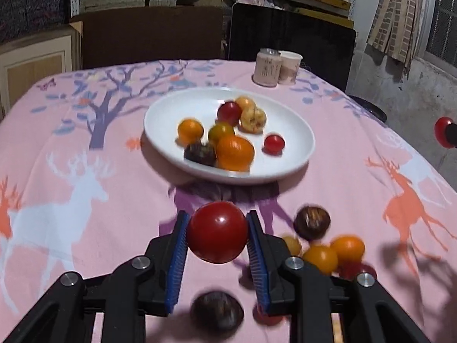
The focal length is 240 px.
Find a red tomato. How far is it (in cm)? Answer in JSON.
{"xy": [216, 233], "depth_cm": 10.1}
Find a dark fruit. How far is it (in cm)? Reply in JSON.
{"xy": [216, 312], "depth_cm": 15.3}
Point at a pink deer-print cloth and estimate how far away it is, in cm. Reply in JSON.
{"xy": [68, 188], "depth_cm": 24.8}
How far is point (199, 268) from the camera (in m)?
0.202
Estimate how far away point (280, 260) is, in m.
0.081
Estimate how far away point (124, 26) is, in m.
1.110
